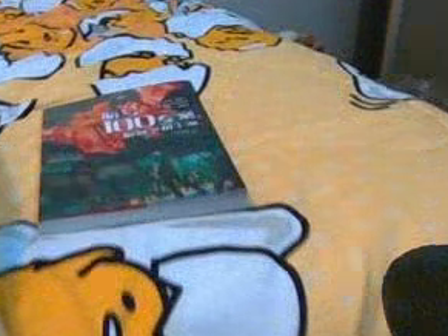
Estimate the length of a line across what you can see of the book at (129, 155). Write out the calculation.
True size: about 13.9 cm
Endpoints: (42, 167), (222, 143)
Size in the image = sqrt((222 - 42)^2 + (167 - 143)^2) = 182 px
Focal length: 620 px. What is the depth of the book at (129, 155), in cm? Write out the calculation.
Depth = focal length * true size / size in the image = 620 * 13.9 / 182 = 47.4 cm
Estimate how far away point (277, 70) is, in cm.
65.8
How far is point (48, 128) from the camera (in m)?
0.540
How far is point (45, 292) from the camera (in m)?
0.362
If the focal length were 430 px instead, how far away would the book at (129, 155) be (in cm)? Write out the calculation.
Depth = focal length * true size / size in the image = 430 * 13.9 / 182 = 32.8 cm
